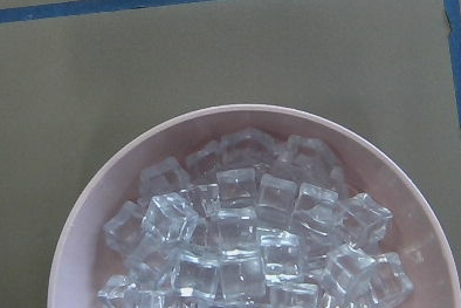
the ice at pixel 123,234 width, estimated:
1.9 cm
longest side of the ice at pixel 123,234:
2.9 cm
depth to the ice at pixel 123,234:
32.2 cm
